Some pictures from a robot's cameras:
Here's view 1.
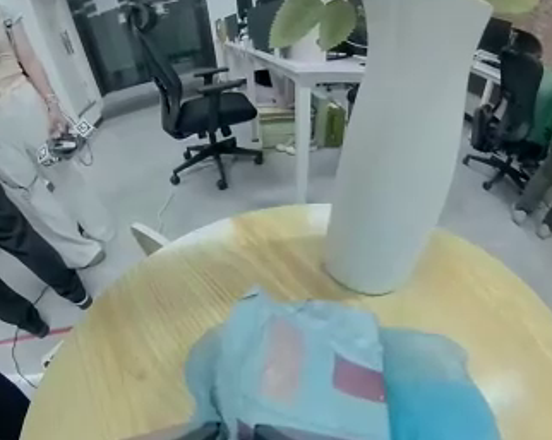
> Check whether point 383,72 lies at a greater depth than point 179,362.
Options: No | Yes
No
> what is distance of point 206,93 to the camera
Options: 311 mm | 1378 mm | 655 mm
1378 mm
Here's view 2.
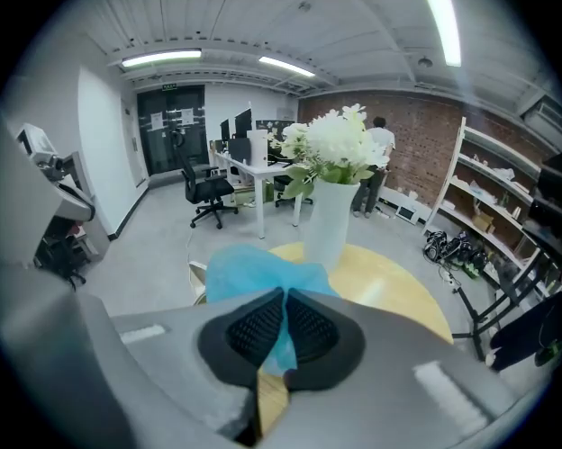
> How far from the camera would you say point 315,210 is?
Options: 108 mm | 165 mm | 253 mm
253 mm
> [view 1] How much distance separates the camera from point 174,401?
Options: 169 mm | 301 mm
169 mm
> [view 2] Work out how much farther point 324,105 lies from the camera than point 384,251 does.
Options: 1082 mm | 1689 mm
1689 mm
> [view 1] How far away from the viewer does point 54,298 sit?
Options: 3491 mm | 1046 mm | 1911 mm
1046 mm
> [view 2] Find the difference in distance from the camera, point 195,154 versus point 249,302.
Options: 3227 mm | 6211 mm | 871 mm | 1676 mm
3227 mm
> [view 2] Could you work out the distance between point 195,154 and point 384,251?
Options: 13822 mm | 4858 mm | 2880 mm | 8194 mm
4858 mm
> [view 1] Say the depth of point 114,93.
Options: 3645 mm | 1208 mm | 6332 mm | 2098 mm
3645 mm
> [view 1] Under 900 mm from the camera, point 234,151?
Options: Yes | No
No
